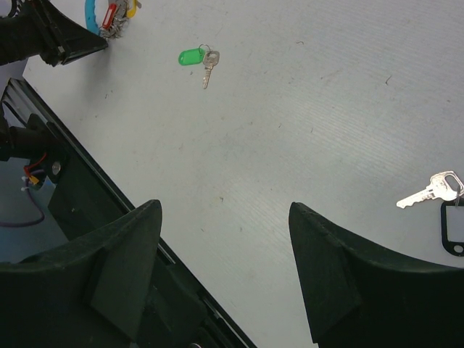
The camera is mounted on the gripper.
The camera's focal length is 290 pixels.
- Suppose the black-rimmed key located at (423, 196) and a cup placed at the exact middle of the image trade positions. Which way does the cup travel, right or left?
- right
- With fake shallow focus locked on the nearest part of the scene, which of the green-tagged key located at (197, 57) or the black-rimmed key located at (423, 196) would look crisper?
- the black-rimmed key
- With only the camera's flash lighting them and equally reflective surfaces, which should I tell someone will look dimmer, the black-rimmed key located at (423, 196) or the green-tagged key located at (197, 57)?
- the green-tagged key
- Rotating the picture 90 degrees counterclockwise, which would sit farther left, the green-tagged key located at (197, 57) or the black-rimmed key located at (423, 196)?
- the green-tagged key
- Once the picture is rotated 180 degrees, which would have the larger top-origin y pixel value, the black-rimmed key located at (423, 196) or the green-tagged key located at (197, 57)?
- the green-tagged key
